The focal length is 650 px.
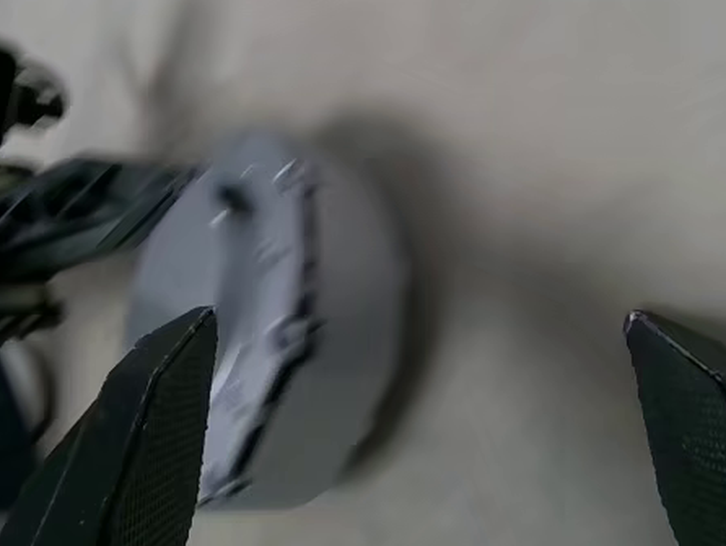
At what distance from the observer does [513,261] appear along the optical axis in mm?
126

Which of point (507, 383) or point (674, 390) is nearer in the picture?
point (674, 390)

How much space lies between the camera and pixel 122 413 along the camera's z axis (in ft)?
0.24

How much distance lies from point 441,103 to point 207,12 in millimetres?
159

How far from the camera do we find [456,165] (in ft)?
0.45

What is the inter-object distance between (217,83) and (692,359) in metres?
0.21

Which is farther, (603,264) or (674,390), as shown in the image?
(603,264)

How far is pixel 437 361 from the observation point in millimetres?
137

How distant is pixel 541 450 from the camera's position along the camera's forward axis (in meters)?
0.12

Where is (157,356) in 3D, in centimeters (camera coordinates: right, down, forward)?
(-2.7, 1.1, 8.3)

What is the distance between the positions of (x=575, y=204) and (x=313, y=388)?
5.9 cm

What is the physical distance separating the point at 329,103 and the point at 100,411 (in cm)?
12.8

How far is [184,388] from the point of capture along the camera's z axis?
0.280 feet

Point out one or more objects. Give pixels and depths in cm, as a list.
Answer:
- housing [282,320]: 11.3 cm

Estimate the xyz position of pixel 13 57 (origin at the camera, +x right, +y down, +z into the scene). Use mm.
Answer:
(-132, -81, 233)

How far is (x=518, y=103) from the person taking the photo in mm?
127

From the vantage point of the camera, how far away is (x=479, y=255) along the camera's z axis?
131 millimetres

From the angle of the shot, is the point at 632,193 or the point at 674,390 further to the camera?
the point at 632,193
